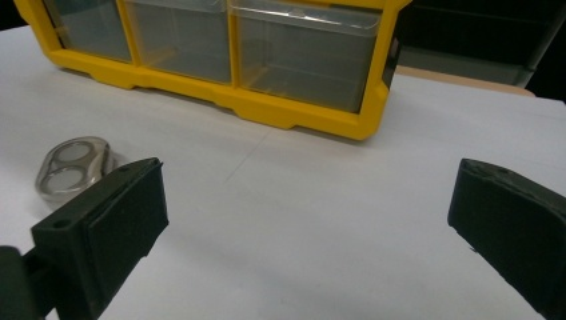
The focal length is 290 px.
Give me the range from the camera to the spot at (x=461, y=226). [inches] approximately 3.4 inches
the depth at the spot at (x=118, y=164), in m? approximately 0.223 meters
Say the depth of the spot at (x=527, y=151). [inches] approximately 10.1 inches
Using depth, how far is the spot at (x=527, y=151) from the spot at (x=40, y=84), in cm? approximately 50.0 centimeters
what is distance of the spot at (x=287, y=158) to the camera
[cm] approximately 23.7 centimeters
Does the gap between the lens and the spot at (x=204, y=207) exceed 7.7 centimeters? yes
